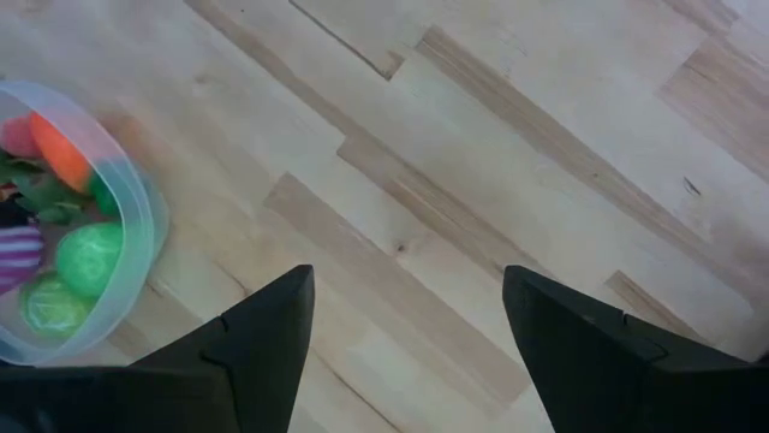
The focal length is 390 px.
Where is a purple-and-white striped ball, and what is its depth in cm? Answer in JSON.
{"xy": [19, 238], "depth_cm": 24.9}
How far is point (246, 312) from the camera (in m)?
0.07
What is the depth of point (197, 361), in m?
0.06
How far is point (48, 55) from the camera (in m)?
0.29
